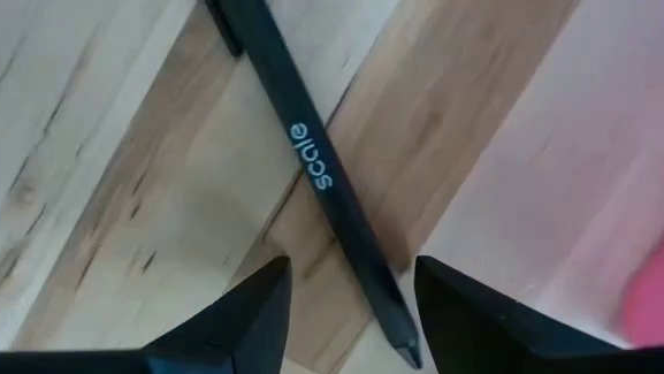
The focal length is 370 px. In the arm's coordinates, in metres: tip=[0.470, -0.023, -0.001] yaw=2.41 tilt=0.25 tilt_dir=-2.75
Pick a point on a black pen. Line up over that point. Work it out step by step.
Black pen: at (243, 18)
Spot straight below the gripper: (357, 271)
Error right in the image: about -0.030 m
Error up in the image: about 0.067 m
Image right, in the arm's axes = (cos(yaw), sin(yaw)) = (cos(2.41), sin(2.41)) = (-0.744, 0.668)
Image up, in the arm's axes = (-sin(yaw), cos(yaw)) = (-0.668, -0.744)
Move = error right * image right + error up * image up = -0.030 * (-0.744, 0.668) + 0.067 * (-0.668, -0.744) = (-0.022, -0.070) m
New position = tip + move = (0.470, -0.023) + (-0.022, -0.070) = (0.448, -0.093) m
Length of the move = sqrt((-0.022)^2 + (-0.070)^2) = 0.073 m
Lined up before the move (within 0.02 m)? 0.073 >= 0.02, so no
